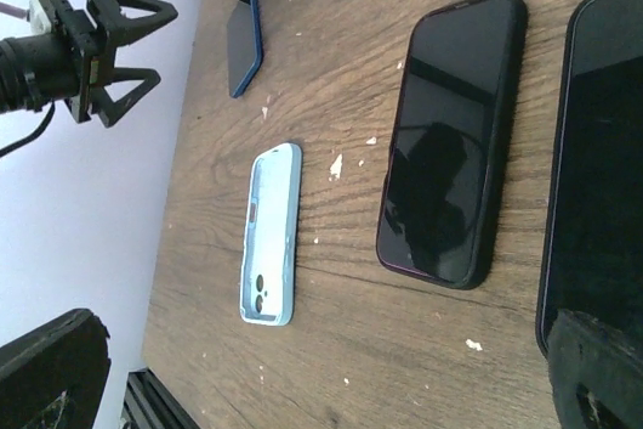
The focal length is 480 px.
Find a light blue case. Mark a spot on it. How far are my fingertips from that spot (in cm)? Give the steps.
Where the fingertips would meet: pixel (328, 338), depth ≈ 9.5 cm
Light blue case: pixel (276, 179), depth ≈ 42.7 cm
Ahead = object depth - fingertip depth = 42.7 - 9.5 = 33.2 cm
Right of the fingertips ≈ -4.1 cm
Down from the fingertips ≈ -2.4 cm
Straight-line distance = √(ahead² + right² + down²) = √(33.2² + (-4.1)² + (-2.4)²) = 33.5 cm
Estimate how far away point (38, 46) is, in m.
0.38
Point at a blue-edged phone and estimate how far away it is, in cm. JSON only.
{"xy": [245, 46], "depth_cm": 55.3}
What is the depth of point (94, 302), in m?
0.76
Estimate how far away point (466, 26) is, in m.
0.25
